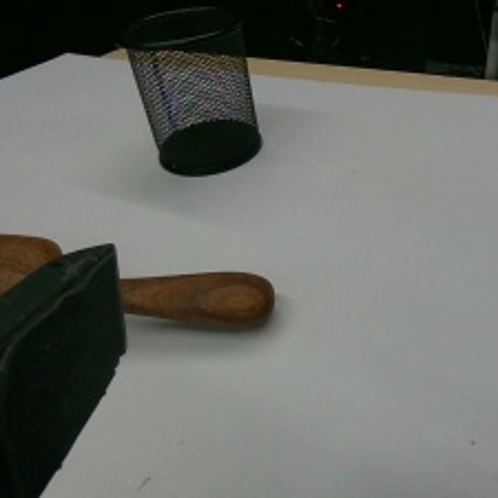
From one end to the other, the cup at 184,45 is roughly 12.5 cm.
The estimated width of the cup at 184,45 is 7.5 cm.
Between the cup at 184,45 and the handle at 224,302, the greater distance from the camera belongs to the cup.
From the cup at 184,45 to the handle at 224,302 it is 17.2 cm.
